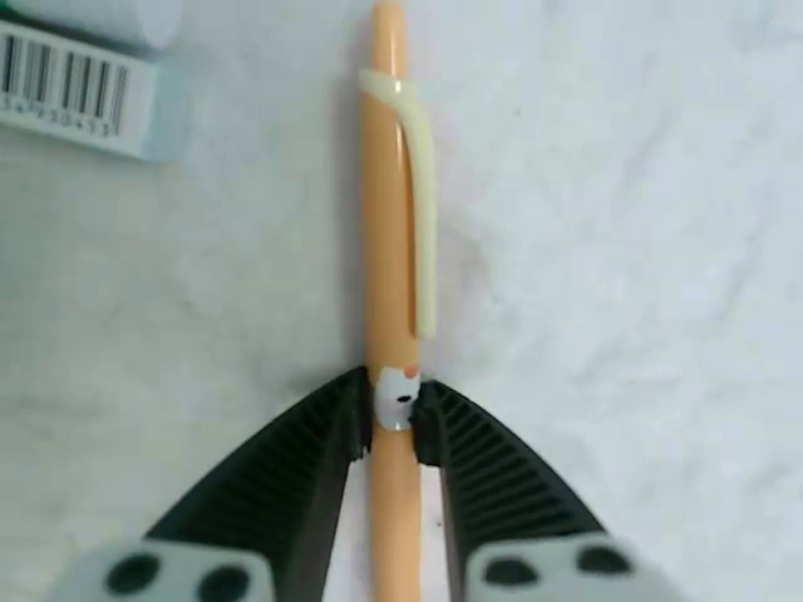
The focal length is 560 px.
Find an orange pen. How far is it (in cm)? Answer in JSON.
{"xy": [390, 226], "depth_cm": 11.9}
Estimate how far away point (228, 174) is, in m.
0.120
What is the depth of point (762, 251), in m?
0.128
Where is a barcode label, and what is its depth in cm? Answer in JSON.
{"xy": [75, 82], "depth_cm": 10.6}
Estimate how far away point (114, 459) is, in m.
0.138
